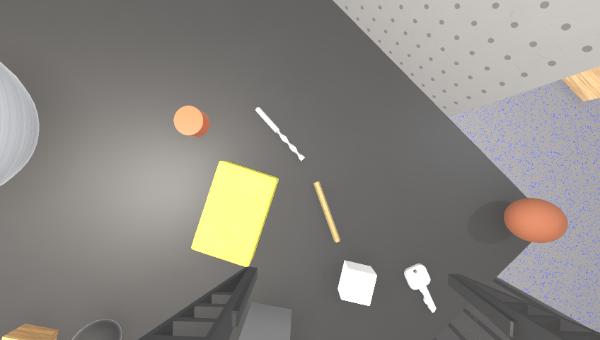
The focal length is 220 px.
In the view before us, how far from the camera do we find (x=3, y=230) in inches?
9.28

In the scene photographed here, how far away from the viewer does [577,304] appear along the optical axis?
42.06 inches

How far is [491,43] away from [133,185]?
0.721m

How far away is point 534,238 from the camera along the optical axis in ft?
0.669

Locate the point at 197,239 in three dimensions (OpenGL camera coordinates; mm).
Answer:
(-97, -65, -206)

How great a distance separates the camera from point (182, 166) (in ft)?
0.772

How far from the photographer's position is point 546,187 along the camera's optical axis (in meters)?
1.062

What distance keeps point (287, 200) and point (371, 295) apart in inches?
4.95

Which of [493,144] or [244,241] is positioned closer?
[244,241]

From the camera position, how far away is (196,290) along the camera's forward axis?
237 mm

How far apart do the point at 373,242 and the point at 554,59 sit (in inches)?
21.30

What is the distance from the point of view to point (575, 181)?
106.2cm

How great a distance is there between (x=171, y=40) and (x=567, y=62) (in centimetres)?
67.0

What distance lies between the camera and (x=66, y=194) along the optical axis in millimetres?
235

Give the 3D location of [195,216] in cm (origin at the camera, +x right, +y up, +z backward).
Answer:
(-11.2, -5.0, -23.6)

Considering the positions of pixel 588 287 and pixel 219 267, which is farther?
pixel 588 287

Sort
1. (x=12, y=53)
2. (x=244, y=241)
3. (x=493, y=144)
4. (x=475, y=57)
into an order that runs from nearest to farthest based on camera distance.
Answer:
(x=244, y=241) → (x=12, y=53) → (x=475, y=57) → (x=493, y=144)
